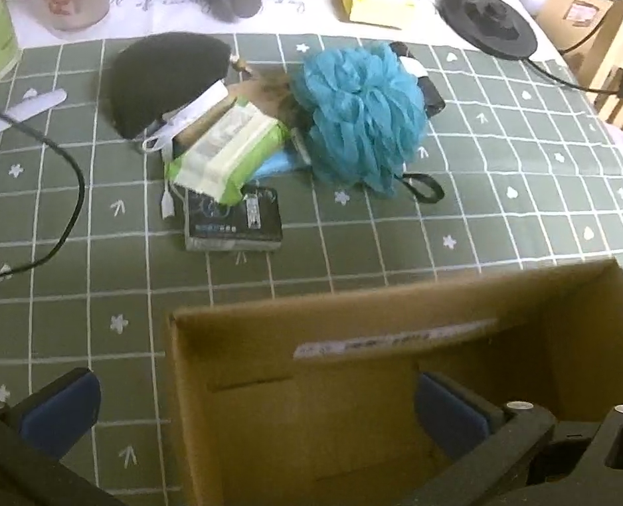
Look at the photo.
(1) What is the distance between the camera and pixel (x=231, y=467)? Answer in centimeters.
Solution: 31.5 centimeters
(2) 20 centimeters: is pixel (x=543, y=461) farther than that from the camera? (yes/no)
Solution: no
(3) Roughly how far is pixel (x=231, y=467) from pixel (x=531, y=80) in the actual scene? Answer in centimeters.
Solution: 57.9 centimeters
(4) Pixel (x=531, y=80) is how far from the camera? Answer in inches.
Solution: 23.0 inches
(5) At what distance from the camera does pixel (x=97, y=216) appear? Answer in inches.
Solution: 14.9 inches
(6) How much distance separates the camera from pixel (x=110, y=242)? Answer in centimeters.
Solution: 37.1 centimeters
